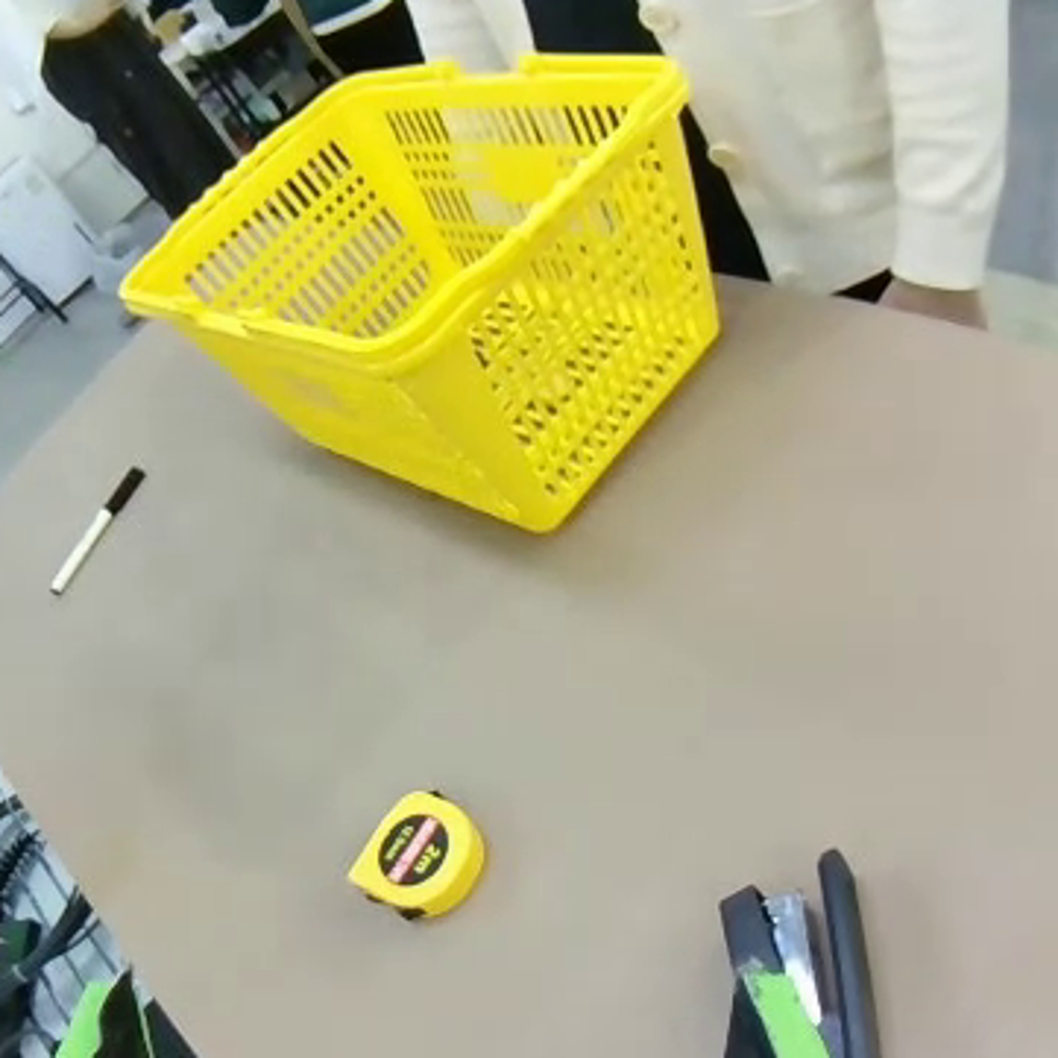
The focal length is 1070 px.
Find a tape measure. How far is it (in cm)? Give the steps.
Pixel: (417, 857)
Opposite edges: (392, 906), (460, 807)
Size in pixels = sqrt((460 - 392)^2 + (906 - 807)^2) = 120 px
Actual size ≈ 5.9 cm
Distance = focal length * actual size / size in pixels = 1070 * 5.9 / 120 = 52.6 cm
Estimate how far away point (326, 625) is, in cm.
68.5
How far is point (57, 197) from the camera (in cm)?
397.8
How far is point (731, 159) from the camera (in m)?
0.684
